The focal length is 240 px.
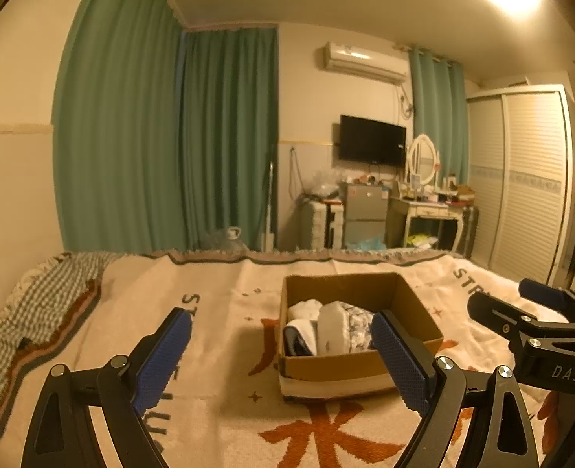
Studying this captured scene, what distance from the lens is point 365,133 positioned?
2090 mm

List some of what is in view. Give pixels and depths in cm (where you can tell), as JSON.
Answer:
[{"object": "checked cloth", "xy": [42, 298]}, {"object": "white cloth", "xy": [304, 312], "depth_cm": 35.2}, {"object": "blanket", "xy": [210, 413], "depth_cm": 25.6}]

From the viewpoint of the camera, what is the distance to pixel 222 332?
414 millimetres

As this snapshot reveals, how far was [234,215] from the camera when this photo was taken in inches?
90.59

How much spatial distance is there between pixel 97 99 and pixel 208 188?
1.465 m

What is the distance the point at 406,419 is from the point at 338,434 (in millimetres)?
96

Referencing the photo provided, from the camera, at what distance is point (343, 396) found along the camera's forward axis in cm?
26.6

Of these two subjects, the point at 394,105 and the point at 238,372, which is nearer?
the point at 238,372

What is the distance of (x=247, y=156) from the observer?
2.193 meters

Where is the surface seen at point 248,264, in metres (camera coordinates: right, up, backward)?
(-0.102, -0.079, -0.629)

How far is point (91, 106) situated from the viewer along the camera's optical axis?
71.6 centimetres

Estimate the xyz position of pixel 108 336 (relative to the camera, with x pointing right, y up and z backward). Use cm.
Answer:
(-31.8, -18.0, -31.7)

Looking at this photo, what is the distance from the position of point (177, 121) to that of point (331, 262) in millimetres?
1996

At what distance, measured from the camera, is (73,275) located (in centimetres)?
51.0

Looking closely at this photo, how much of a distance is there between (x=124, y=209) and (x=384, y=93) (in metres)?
2.498

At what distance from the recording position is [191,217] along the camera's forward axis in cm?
218.5

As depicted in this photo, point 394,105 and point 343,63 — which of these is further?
point 394,105
